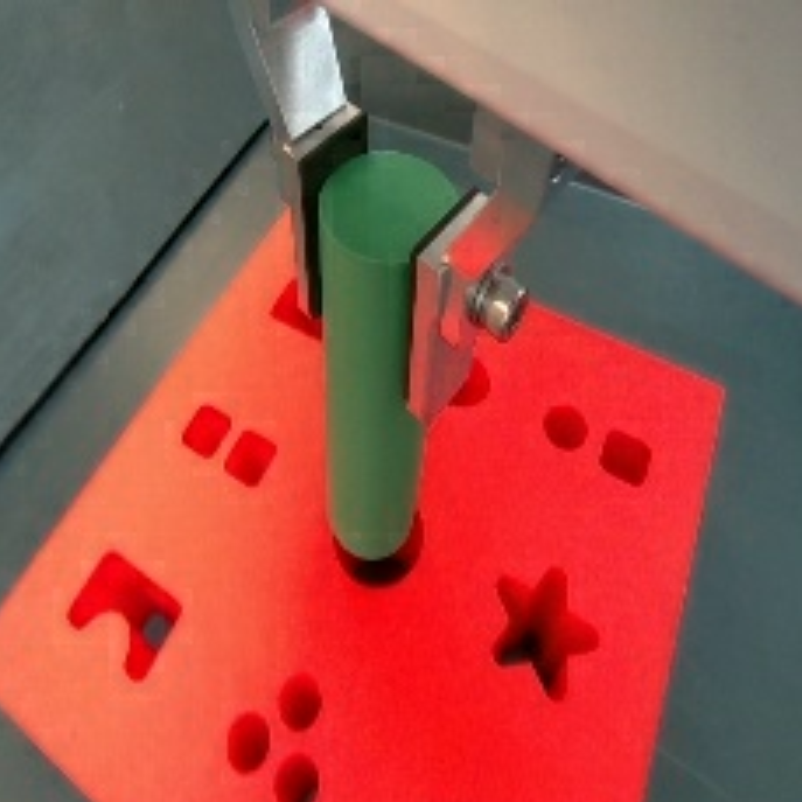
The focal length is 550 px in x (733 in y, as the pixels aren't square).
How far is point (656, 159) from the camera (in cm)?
6.3
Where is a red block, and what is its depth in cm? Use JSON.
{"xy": [194, 646], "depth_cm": 20.0}
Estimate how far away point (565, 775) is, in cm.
17.2
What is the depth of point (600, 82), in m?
0.064
